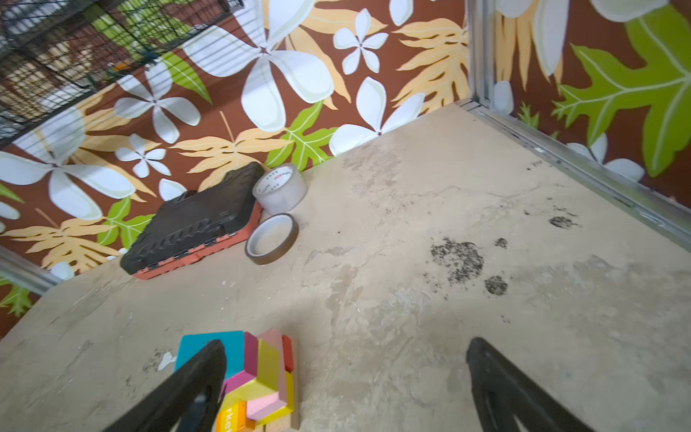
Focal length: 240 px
Give the lateral move that would center the gripper on the brown tape roll. Use a full sentence. The TCP must translate sideways to align with the brown tape roll, by 111 millimetres to the left.
Determine the left-right offset of the yellow-green block at (289, 408) from the fingertips. Use a full sentence. The lateral move that lines the hand up with the yellow-green block at (289, 408) is 45 millimetres to the left.
what's the forward distance to the brown tape roll from the fingertips along the gripper's axis
Use a full sentence. In the pointing direction, the distance still to close between the jaws and the brown tape roll is 319 millimetres.
Is the gripper going to be short of the yellow-green block at (289, 408) even after moving 20 millimetres in the direction it points? True or false? True.
